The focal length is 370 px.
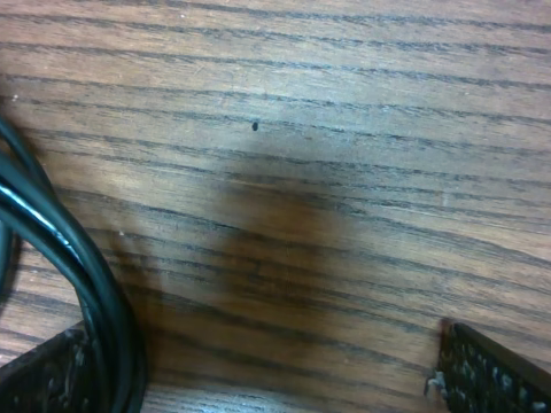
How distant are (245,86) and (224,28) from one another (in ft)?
0.054

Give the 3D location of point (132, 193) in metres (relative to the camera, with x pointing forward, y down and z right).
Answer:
(0.099, -0.004, -0.038)

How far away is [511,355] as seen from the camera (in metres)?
0.073

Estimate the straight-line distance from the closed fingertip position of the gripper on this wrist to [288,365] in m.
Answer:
0.009

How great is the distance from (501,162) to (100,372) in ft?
0.367

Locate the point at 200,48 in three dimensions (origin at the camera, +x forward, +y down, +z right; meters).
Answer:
(0.098, -0.042, -0.020)

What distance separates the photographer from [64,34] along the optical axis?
3.91 inches

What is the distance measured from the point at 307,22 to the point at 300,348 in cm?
8.6

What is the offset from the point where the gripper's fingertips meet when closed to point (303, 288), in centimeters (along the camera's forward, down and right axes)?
(0.3, -1.3, 0.6)

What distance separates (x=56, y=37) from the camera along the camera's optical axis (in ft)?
0.326

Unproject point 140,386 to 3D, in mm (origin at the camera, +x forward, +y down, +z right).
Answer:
(97, 47, -35)

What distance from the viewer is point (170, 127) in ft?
0.323

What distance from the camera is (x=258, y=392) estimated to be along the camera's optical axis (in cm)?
9.9

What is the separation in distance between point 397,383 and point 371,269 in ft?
0.103

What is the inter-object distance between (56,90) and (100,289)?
0.055 metres

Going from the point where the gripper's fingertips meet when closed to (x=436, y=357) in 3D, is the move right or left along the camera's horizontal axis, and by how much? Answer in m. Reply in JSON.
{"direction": "right", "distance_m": 0.041}

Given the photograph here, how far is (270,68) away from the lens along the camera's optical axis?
0.097 m

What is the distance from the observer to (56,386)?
7.0 centimetres

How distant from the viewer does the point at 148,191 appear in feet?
0.326

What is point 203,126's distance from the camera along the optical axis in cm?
9.8

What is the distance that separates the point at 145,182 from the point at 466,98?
8.7 cm
